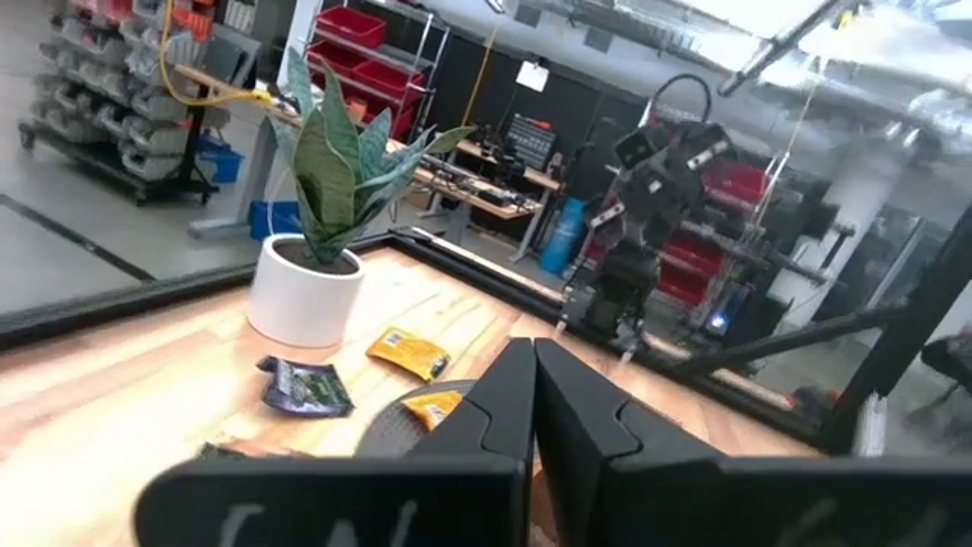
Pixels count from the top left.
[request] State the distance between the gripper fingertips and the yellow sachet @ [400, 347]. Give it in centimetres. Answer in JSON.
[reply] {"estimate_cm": 39.8}
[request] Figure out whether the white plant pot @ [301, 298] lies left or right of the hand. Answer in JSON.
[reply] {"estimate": "left"}
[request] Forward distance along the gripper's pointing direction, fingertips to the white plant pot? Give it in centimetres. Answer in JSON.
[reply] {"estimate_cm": 29.9}
